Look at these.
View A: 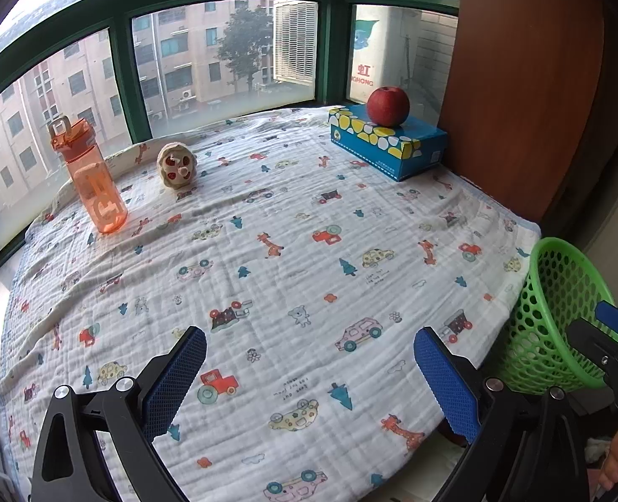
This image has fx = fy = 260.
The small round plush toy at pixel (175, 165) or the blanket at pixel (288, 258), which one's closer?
blanket

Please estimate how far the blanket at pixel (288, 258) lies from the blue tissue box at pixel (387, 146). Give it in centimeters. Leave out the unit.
28.0

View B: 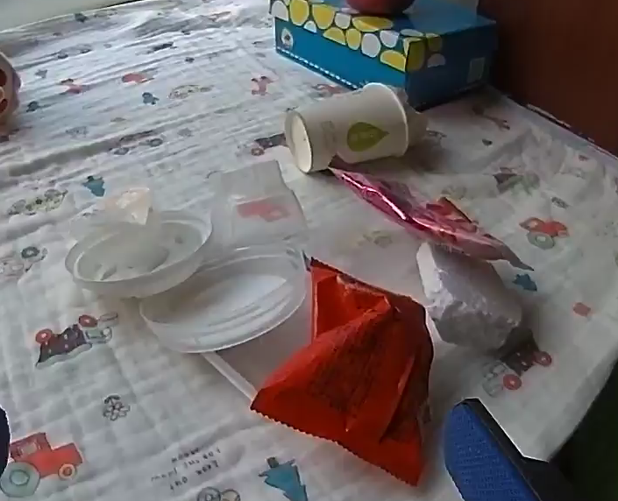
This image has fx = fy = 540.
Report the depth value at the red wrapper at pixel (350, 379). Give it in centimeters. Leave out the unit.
24.1

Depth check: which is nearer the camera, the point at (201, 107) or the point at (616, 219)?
point at (616, 219)

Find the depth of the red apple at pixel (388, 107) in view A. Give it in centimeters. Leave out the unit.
41.4

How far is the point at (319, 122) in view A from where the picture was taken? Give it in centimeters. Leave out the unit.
66.7

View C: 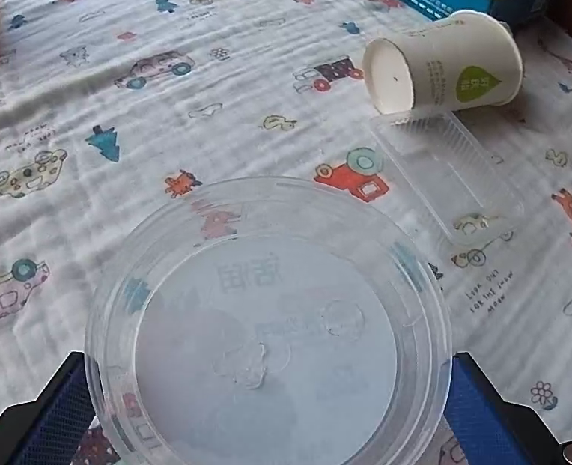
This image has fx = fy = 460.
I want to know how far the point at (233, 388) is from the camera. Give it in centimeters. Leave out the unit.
11.9

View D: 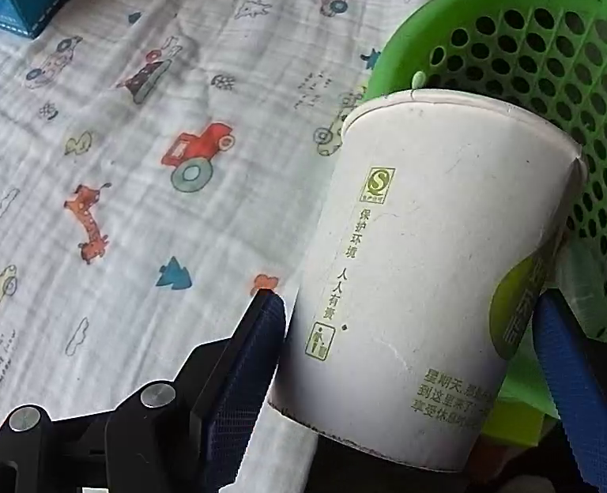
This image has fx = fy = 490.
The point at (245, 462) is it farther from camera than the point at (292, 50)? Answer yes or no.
no

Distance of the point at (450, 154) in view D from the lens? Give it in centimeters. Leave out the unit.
10.2

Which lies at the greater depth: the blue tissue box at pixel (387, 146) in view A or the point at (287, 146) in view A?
point at (287, 146) in view A

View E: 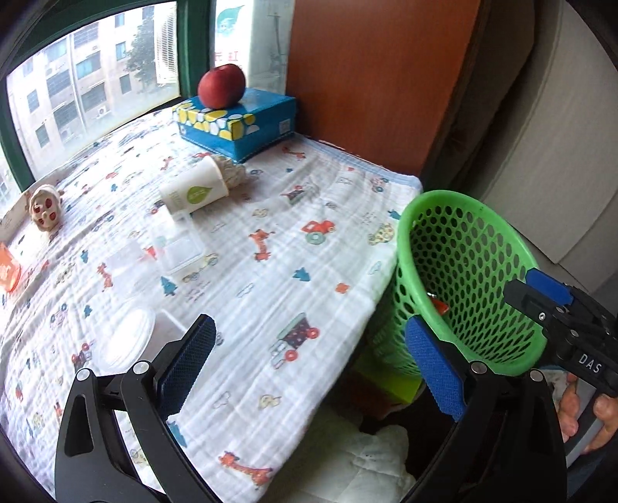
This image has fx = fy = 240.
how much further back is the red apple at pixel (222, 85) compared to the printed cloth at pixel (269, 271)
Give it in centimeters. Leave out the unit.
4.6

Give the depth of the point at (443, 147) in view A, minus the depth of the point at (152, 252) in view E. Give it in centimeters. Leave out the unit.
21.4

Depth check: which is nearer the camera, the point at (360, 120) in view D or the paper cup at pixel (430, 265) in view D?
paper cup at pixel (430, 265) in view D

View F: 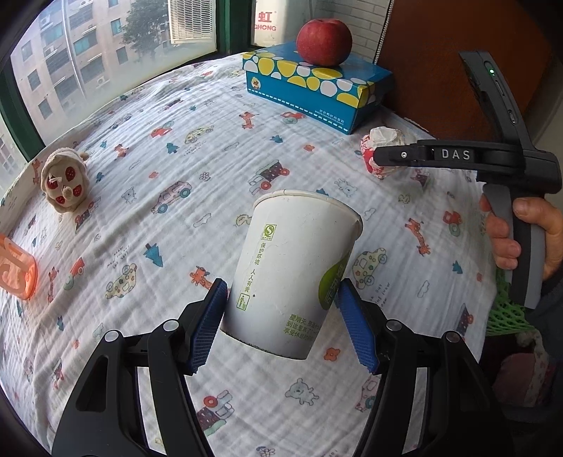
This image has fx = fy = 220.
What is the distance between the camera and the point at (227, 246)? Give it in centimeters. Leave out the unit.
20.0

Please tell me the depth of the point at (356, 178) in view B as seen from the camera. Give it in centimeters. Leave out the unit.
32.5

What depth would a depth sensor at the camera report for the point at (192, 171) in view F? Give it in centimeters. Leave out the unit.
24.4

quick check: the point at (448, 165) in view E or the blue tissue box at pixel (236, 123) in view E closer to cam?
blue tissue box at pixel (236, 123) in view E

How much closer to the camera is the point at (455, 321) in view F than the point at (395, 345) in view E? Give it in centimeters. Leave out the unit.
13.1

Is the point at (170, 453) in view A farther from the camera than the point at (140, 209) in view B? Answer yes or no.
no

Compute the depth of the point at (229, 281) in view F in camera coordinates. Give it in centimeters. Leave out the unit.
18.3

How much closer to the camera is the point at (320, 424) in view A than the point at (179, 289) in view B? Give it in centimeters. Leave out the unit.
12.0

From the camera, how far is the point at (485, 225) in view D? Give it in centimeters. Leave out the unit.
9.8

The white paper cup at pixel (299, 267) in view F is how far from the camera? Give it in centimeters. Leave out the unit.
10.0

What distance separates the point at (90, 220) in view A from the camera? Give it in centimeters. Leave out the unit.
39.8

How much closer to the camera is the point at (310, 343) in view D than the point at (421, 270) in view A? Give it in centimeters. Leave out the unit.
21.5

